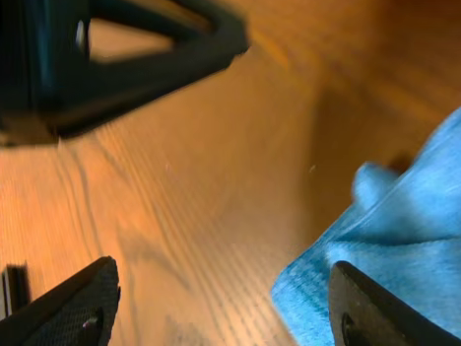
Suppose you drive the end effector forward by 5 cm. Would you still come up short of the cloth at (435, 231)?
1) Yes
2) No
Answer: 2)
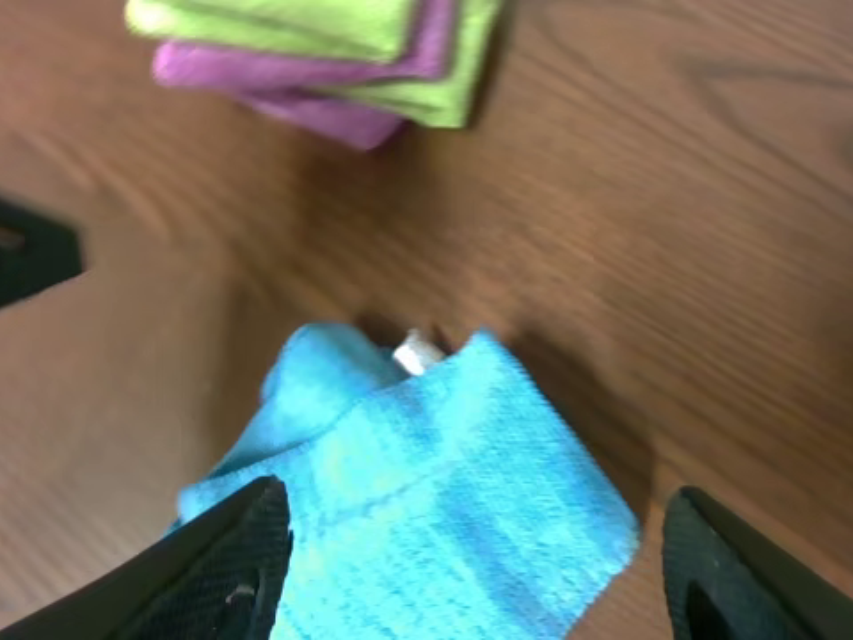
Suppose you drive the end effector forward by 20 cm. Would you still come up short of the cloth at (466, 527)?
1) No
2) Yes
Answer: 1)
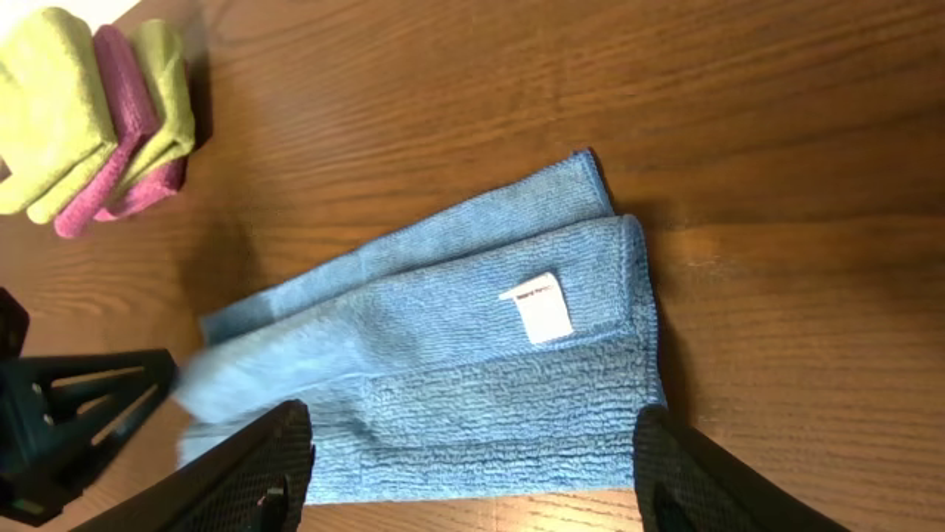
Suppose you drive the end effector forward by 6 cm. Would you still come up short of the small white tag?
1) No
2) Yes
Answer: 2)
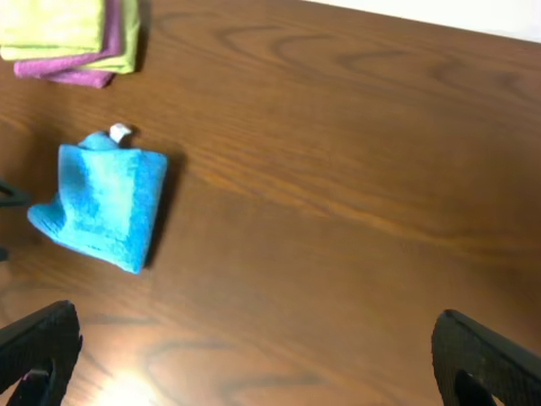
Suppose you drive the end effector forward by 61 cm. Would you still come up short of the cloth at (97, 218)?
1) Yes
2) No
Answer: 2)
